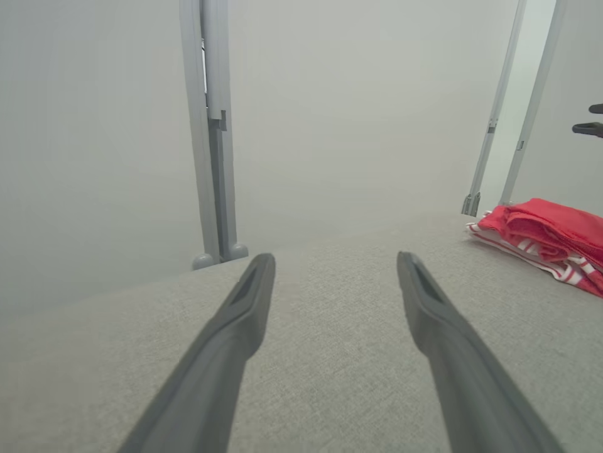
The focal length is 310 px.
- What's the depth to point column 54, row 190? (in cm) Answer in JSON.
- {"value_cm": 45.7}
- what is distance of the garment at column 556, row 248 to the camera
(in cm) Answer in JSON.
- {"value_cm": 31.2}
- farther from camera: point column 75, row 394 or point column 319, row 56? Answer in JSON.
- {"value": "point column 319, row 56"}
